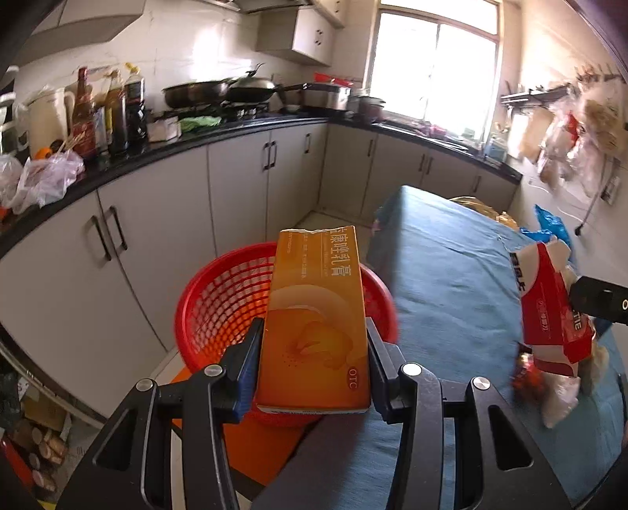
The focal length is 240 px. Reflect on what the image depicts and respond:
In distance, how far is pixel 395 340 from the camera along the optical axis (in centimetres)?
19.3

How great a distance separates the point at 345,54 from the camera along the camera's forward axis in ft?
5.10

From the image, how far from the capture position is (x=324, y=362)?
0.294 ft

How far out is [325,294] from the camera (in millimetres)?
110

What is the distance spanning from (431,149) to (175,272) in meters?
1.61

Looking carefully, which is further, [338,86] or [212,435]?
[338,86]

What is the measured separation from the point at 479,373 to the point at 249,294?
0.28 metres

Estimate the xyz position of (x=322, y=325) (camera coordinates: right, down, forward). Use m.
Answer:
(0.004, 0.028, 0.101)

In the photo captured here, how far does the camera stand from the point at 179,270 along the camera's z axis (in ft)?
2.44

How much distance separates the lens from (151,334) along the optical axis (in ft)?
2.22

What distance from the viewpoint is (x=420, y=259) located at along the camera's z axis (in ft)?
1.02

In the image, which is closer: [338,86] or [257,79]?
[257,79]

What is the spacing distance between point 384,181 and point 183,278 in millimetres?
1428

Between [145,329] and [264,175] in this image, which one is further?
[264,175]

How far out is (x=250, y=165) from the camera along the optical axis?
92.1 cm

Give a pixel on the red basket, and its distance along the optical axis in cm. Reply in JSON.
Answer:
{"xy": [220, 298], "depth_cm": 26.6}

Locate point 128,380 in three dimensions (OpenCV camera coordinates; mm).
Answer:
(-646, 420, 581)

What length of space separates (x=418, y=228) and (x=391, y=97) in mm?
2004
